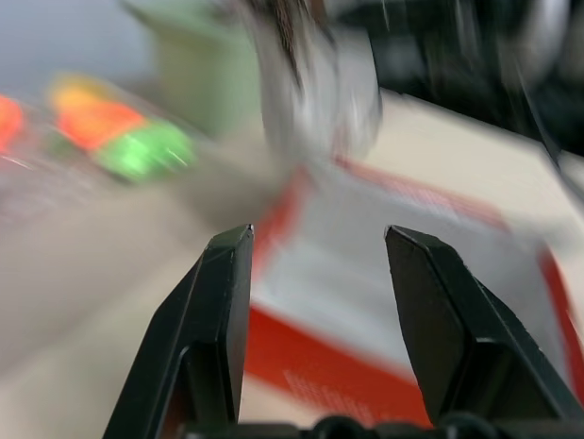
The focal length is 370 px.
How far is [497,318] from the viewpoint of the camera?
0.064 meters

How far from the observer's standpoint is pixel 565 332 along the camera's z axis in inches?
8.57

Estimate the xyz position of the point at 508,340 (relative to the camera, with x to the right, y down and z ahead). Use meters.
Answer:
(0.036, 0.020, 0.061)

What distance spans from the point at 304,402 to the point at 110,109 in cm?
38.2

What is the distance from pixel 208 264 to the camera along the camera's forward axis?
0.073m

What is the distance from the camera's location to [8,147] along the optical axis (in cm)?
37.8

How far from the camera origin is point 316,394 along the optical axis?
0.226 meters

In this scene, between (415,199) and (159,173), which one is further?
(159,173)

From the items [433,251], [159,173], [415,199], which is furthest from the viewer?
[159,173]

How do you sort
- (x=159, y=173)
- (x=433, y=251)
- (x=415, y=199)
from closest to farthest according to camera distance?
(x=433, y=251) → (x=415, y=199) → (x=159, y=173)

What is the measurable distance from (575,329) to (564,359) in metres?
0.023

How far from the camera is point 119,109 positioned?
1.423 ft

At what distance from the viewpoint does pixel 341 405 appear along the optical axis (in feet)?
0.734

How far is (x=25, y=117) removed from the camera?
1.379 feet

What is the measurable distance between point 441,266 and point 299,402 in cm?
18.9

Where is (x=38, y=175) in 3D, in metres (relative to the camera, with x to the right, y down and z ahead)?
(-0.246, -0.043, 0.355)

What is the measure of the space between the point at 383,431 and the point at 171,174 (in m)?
0.390

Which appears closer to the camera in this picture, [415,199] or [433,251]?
[433,251]

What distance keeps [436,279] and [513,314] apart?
0.014 m

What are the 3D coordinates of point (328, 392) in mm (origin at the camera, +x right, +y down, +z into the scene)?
(22, 103, 220)

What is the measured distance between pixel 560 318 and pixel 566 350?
2.5cm

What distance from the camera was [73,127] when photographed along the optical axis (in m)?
0.404
